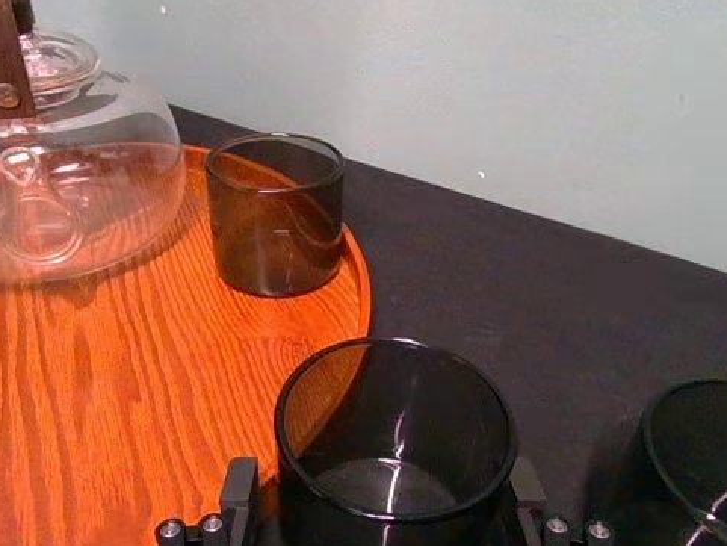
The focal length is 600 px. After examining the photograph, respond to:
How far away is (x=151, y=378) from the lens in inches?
9.48

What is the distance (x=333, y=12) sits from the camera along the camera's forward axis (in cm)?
41.4

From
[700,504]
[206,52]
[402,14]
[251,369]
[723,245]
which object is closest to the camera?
[700,504]

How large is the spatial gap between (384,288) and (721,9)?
0.217 metres

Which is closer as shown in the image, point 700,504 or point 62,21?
point 700,504

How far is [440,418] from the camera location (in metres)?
0.188

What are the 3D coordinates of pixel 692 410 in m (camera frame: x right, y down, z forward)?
(0.100, 0.042, 0.178)

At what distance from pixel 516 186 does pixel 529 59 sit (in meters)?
0.080

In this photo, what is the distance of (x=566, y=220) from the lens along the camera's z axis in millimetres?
388

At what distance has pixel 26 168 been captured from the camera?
0.253 meters

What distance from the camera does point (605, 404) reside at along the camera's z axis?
0.245 metres

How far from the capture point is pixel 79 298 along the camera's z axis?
282 millimetres

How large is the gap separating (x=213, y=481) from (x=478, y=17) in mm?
303

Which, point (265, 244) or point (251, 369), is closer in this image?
point (251, 369)

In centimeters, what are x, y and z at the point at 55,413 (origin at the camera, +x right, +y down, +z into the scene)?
(-11.8, 5.4, 22.3)

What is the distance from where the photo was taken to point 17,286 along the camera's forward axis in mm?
288

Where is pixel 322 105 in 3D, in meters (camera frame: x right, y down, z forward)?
(-0.031, -0.126, 0.452)

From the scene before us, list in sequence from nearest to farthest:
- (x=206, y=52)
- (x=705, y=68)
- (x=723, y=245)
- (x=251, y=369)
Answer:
1. (x=251, y=369)
2. (x=705, y=68)
3. (x=723, y=245)
4. (x=206, y=52)

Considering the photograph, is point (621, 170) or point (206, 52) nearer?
point (621, 170)

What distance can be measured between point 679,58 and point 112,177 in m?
0.294

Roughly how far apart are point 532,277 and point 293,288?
129 millimetres

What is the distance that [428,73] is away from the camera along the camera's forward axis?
0.396 meters

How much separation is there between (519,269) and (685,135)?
0.388 feet
